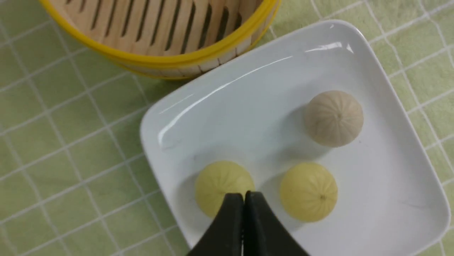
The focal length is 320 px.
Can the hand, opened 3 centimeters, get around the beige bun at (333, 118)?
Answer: No
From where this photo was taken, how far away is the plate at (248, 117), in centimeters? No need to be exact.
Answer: The plate at (248, 117) appears at a camera distance of 32 centimeters.
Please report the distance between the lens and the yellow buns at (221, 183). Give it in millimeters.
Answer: In camera coordinates, the yellow buns at (221, 183) has a depth of 284 millimeters.
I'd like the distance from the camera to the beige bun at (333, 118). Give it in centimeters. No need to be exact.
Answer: Relative to the camera, the beige bun at (333, 118) sits at a depth of 28 centimeters.
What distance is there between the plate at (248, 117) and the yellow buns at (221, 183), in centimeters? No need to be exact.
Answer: The vector from the plate at (248, 117) to the yellow buns at (221, 183) has a length of 7 centimeters.
